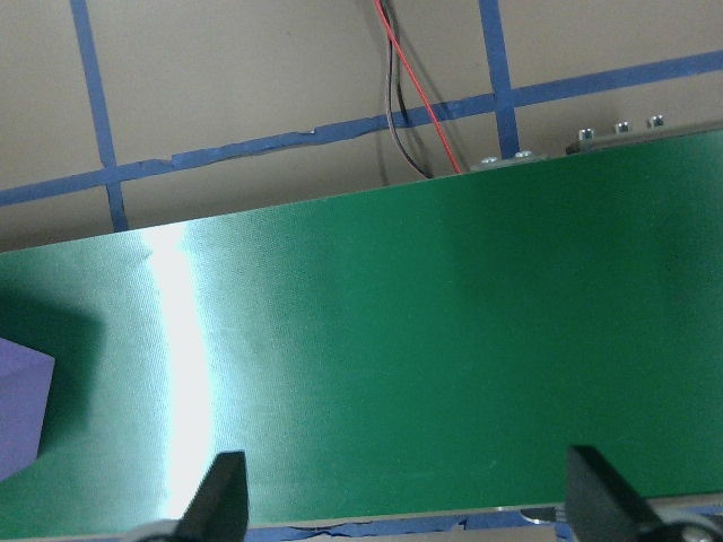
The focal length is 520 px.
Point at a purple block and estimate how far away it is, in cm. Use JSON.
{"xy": [26, 369], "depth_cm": 24.6}
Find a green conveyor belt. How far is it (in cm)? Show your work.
Pixel: (404, 349)
Endpoints: (351, 195), (374, 514)
Apparent size = sqrt((374 - 351)**2 + (514 - 195)**2) = 320 px
Actual size ~ 14.7 cm
Depth = focal length * actual size / apparent size = 520 * 14.7 / 320 = 23.9 cm
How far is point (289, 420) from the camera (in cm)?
24.5
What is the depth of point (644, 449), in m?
0.222
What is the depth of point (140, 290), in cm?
25.0
